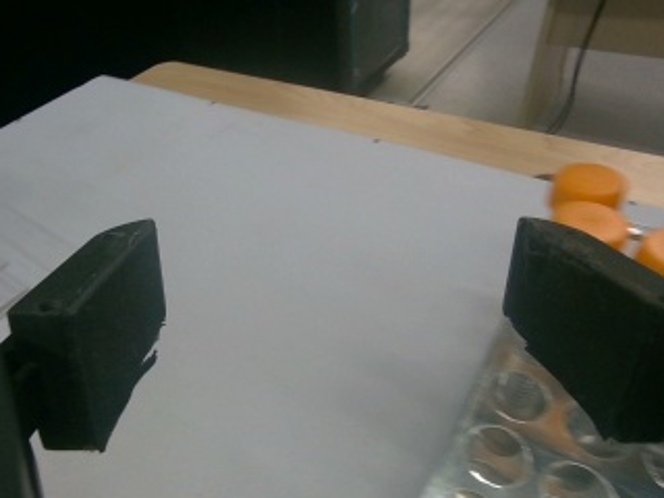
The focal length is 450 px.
### Distance of the spot at (579, 183) from the lens?
14.7 centimeters

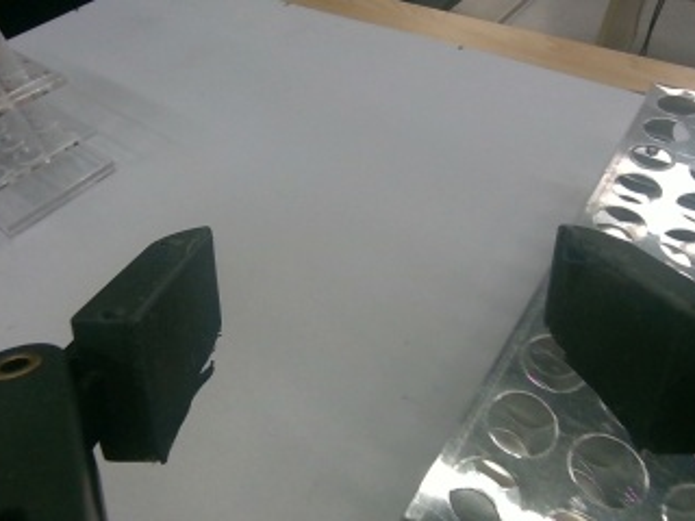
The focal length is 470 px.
### Distance of the spot at (617, 53) from the lens?
43.4 centimeters

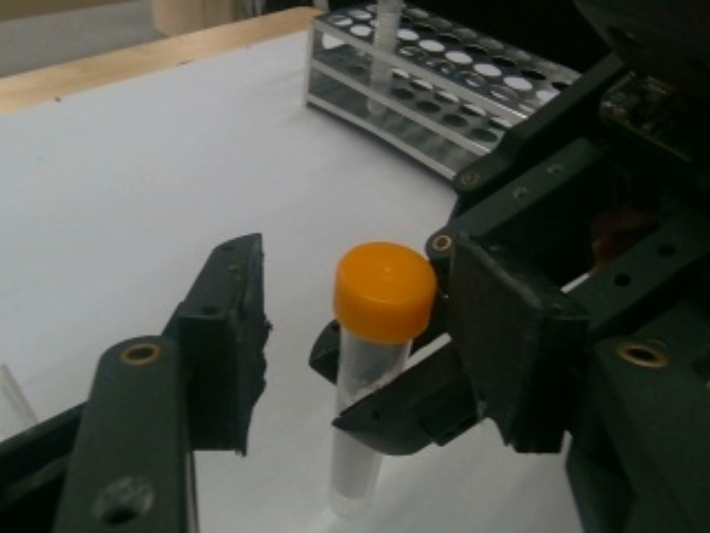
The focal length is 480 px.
### Distance of the spot at (18, 425) from the lens?
12.1 centimeters

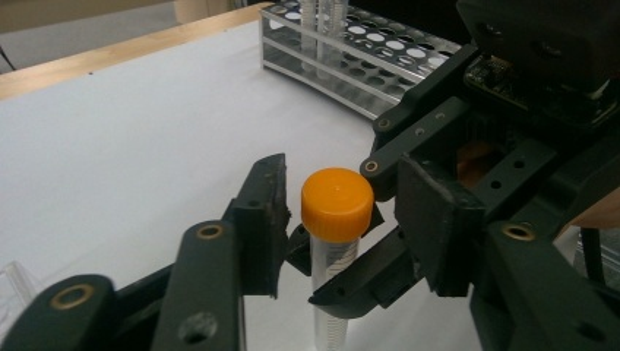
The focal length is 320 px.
### Distance of the spot at (274, 79) from the lens?
39.1 centimeters

